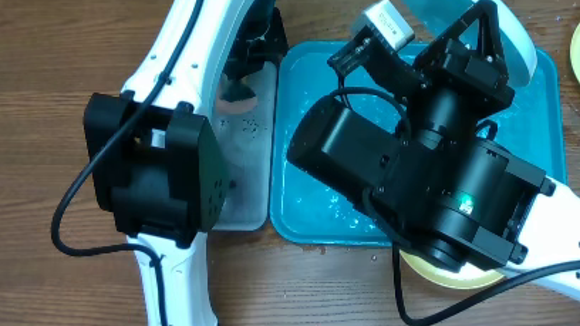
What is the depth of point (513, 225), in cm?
40.0
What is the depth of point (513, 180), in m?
0.410
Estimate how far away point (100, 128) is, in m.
0.487
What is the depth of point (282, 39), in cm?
75.3
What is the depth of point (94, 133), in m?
0.490
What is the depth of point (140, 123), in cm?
52.6
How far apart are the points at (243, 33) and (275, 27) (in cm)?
6.5
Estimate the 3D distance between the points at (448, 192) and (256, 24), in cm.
36.0
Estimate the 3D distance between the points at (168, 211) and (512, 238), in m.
0.278
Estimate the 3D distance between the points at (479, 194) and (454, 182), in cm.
1.7
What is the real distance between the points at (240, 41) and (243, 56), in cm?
2.2
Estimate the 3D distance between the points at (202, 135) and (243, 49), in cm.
25.5
